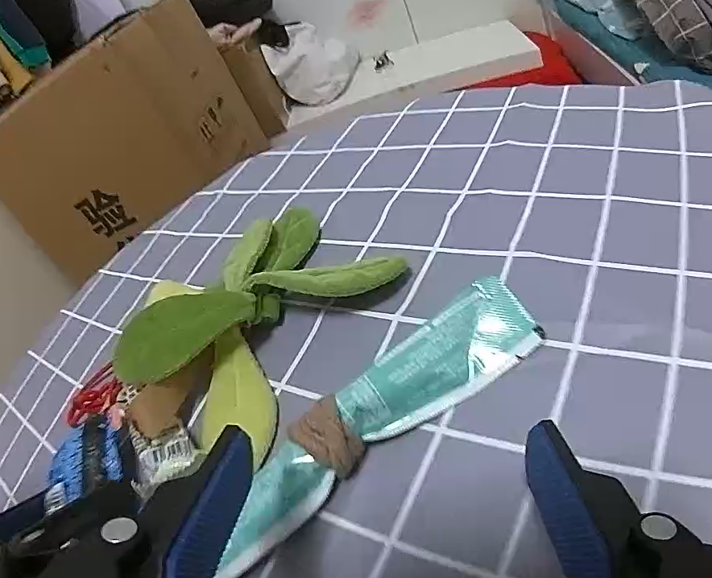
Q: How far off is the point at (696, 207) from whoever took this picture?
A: roughly 162 mm
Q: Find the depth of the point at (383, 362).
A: roughly 156 mm
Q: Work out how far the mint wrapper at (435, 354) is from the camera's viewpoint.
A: roughly 155 mm
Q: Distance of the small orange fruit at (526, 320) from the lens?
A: not in view
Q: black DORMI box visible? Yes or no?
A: no
